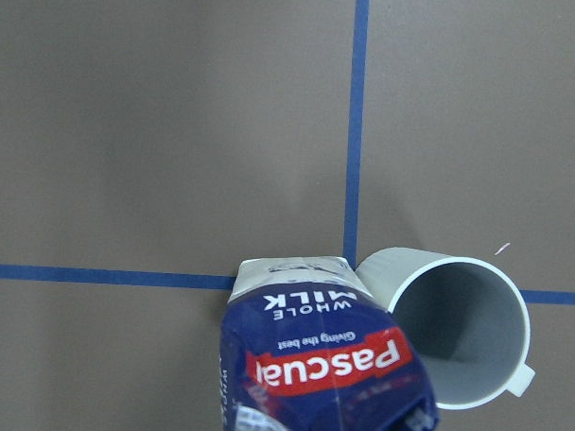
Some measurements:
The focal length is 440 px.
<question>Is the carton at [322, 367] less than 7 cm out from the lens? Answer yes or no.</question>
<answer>No</answer>
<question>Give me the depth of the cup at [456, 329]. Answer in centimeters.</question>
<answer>About 31 cm</answer>
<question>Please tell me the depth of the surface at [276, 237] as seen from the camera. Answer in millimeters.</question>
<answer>About 325 mm</answer>
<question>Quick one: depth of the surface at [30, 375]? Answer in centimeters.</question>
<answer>About 31 cm</answer>
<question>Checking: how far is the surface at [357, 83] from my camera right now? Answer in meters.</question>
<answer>About 0.33 m</answer>
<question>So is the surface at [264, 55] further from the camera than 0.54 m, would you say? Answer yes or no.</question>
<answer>No</answer>
